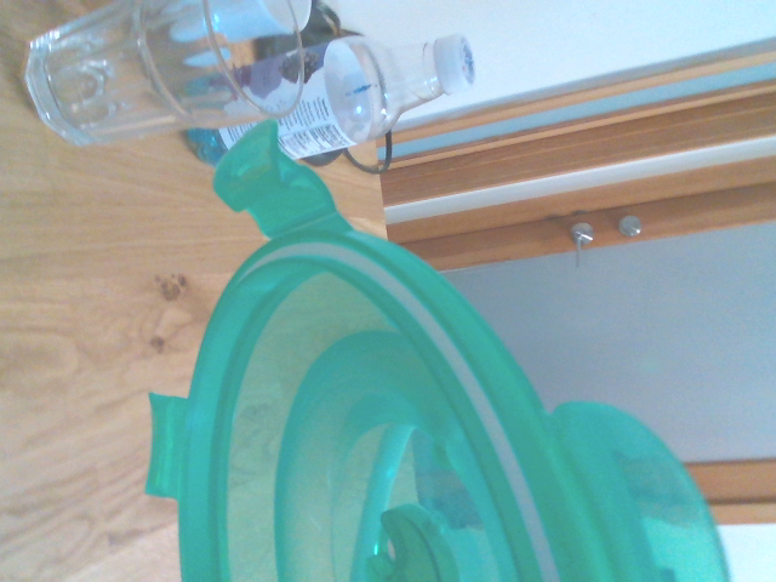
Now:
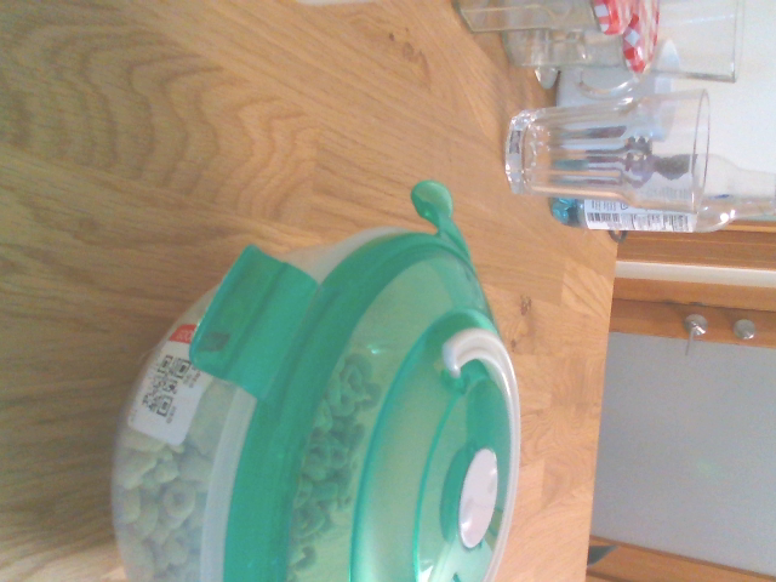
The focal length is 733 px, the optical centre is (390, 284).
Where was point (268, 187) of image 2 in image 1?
out of view
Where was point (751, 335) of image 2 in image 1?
[637, 230]
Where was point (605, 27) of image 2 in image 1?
out of view
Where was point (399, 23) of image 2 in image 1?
out of view
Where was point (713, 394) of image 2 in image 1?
[615, 299]
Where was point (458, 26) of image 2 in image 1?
out of view
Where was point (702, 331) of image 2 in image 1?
[589, 238]
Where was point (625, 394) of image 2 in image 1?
[530, 320]
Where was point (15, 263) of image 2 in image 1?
out of view
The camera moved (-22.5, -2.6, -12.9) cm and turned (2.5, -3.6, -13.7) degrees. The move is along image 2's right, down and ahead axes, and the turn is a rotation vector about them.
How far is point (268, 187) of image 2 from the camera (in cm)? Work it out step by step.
Same point in image 1: out of view, so can't triangulate
Estimated depth ≈ 31.6 cm
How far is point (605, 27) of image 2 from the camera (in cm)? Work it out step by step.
Same point in image 1: out of view, so can't triangulate
Estimated depth ≈ 42.1 cm
